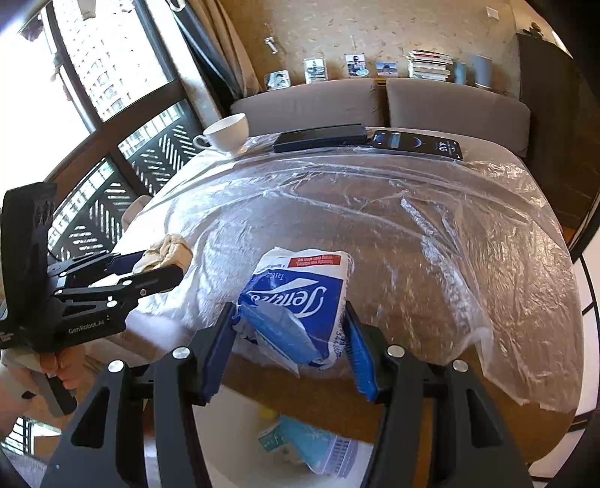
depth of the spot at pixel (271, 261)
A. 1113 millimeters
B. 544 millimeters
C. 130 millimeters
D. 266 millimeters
C
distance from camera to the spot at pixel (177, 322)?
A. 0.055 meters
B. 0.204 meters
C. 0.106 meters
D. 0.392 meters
B
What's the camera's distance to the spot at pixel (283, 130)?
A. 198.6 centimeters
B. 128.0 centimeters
B
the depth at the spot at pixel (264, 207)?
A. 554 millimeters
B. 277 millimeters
B
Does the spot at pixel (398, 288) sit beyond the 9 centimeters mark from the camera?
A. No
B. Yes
B
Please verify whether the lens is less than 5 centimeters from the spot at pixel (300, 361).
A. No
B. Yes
A
